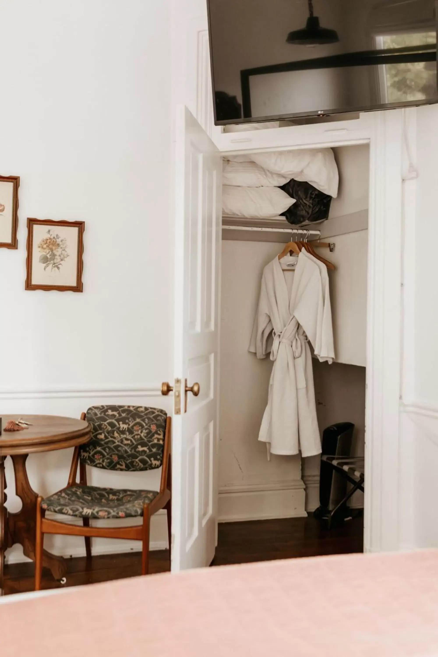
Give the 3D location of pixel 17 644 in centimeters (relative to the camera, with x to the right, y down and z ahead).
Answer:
(-32, 50, 91)

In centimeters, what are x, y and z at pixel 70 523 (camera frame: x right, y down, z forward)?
(-80, 105, 311)

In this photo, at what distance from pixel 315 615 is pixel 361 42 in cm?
234

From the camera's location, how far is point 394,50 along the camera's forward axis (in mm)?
2479

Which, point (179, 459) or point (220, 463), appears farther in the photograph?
point (220, 463)

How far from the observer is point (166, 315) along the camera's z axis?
3334 millimetres

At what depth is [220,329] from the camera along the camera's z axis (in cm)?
352

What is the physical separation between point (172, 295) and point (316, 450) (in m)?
1.33

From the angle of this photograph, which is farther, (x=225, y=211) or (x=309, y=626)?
(x=225, y=211)

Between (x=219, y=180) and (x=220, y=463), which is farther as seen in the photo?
(x=220, y=463)

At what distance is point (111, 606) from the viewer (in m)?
1.04

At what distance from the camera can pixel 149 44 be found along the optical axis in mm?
3297

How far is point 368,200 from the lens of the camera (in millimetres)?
3318

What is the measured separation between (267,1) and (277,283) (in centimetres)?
163

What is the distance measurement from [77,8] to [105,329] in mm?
1791

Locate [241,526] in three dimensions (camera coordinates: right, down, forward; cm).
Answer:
(14, 126, 368)

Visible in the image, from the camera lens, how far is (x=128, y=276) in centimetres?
327

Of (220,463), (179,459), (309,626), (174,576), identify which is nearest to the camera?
(309,626)

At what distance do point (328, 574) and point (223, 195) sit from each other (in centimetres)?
278

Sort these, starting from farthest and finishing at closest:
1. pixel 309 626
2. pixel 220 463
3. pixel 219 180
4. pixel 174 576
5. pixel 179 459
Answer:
1. pixel 220 463
2. pixel 219 180
3. pixel 179 459
4. pixel 174 576
5. pixel 309 626

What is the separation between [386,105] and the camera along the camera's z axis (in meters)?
2.54

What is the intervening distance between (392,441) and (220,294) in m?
1.43

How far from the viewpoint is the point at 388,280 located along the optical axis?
9.12ft
